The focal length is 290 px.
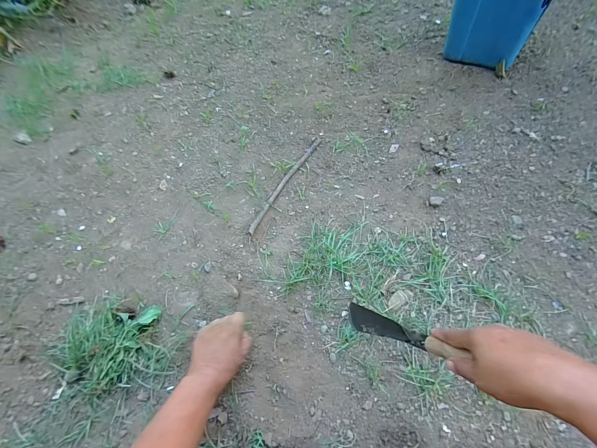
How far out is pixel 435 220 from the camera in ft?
2.007

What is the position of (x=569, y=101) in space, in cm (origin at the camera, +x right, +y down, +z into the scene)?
(68.4, -31.0, 73.4)

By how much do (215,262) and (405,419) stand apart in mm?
438

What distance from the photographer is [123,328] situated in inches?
20.60

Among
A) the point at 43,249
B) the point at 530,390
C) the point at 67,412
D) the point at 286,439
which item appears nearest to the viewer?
the point at 530,390

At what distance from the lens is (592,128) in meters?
0.691

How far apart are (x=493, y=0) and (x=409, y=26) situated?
1.042ft

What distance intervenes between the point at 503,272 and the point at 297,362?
0.426 metres

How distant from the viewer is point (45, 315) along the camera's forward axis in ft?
1.852

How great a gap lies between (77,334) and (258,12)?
1127 mm

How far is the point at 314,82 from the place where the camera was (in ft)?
2.802

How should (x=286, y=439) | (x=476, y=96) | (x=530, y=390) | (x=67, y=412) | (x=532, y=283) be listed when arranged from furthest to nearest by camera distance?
(x=476, y=96)
(x=532, y=283)
(x=67, y=412)
(x=286, y=439)
(x=530, y=390)

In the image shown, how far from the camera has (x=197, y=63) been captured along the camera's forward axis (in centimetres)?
92.5

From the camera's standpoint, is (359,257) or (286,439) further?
(359,257)

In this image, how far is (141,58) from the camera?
3.055 feet

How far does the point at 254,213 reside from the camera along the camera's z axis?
0.654 metres

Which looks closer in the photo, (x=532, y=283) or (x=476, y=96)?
(x=532, y=283)

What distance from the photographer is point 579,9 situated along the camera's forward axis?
0.937 m

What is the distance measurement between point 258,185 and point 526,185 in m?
0.599

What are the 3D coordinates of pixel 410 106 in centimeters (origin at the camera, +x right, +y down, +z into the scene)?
(30.0, -31.3, 77.5)

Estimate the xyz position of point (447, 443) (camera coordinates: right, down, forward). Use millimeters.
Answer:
(231, 339, 449)

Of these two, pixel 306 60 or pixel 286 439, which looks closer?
pixel 286 439

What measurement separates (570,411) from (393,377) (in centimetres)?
30.0
